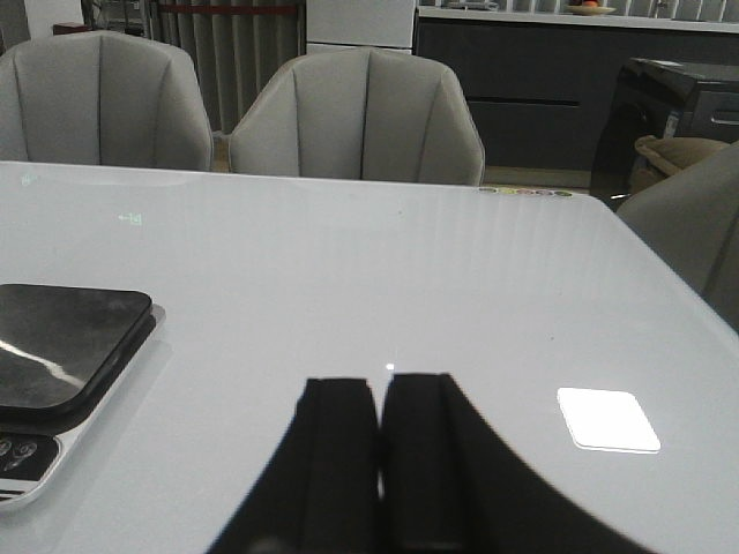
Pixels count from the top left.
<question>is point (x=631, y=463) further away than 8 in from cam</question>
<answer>Yes</answer>
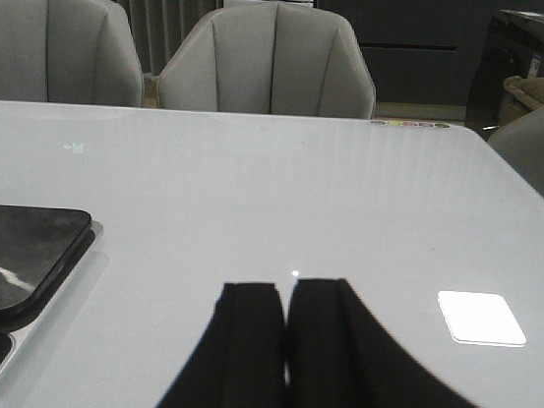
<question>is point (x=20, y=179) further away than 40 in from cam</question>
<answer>No</answer>
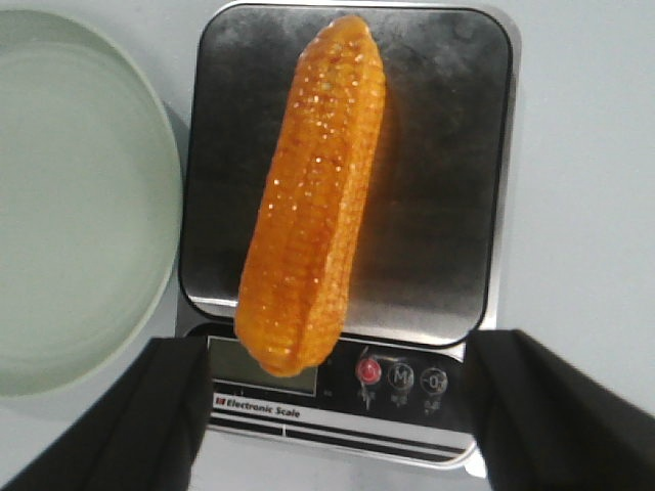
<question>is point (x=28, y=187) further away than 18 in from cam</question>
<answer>No</answer>
